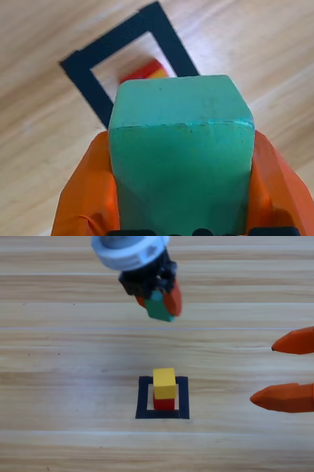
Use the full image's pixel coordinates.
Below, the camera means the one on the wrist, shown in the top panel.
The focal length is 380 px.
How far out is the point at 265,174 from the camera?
10.8 cm

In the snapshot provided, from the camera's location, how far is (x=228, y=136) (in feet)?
0.346

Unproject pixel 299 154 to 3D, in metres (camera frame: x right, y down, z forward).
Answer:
(0.147, 0.038, 0.389)

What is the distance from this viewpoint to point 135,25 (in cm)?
33.0

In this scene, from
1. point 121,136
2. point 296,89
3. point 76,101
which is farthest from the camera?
point 296,89

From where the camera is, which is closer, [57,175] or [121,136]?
[121,136]

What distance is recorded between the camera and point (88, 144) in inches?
13.93

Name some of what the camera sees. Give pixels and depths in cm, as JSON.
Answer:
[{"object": "tape square", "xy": [84, 65], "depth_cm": 33.3}]

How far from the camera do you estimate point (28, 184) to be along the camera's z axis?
356mm

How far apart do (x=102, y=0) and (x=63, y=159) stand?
0.489ft

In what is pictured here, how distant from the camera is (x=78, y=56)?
33.0 centimetres

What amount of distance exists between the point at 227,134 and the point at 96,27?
0.247 meters

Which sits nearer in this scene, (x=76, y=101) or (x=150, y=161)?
(x=150, y=161)

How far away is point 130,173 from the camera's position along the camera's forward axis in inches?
4.36

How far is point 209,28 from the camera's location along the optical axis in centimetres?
34.0

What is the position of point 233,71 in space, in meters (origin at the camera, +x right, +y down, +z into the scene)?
(0.072, -0.044, 0.354)

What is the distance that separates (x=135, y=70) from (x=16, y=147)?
0.130 m

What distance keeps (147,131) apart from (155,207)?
0.027 m
